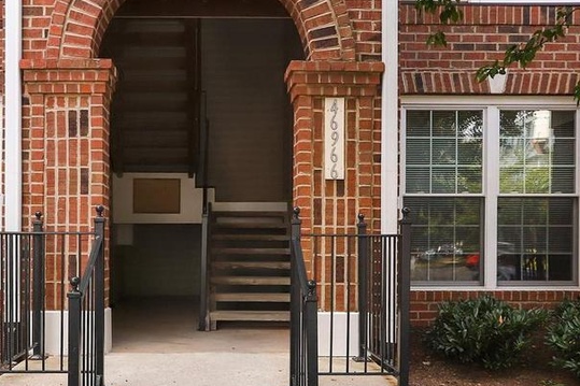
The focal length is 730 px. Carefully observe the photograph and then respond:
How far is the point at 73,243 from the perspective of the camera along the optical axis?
5112mm

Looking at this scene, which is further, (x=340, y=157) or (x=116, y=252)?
(x=116, y=252)

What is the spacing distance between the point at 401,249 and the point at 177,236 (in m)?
5.65

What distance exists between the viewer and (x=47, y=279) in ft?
17.1

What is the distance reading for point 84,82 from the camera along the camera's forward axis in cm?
530

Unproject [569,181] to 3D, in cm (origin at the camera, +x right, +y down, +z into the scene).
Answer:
(263, -13, 725)

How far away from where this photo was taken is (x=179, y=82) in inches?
366

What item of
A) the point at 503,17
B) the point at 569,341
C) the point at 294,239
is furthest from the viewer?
the point at 503,17

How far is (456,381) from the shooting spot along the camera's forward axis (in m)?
5.41

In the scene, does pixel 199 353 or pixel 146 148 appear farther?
pixel 146 148

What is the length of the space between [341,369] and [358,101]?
1956 mm

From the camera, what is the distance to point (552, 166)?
7.22m

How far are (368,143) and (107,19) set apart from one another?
7.45 feet

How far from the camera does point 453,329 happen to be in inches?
224

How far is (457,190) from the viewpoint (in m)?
7.14

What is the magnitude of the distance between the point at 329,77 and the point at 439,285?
2.62 meters

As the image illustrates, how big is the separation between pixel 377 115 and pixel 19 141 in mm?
2705

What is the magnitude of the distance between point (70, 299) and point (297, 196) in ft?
8.22

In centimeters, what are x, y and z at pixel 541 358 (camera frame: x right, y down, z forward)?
(187, 123, 581)

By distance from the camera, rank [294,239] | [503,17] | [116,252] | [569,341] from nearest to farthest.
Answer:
1. [294,239]
2. [569,341]
3. [503,17]
4. [116,252]

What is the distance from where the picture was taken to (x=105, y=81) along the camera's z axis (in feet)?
17.6

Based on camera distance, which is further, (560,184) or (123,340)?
(560,184)

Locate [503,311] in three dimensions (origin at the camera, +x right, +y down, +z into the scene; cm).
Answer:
(159, 88, 580)
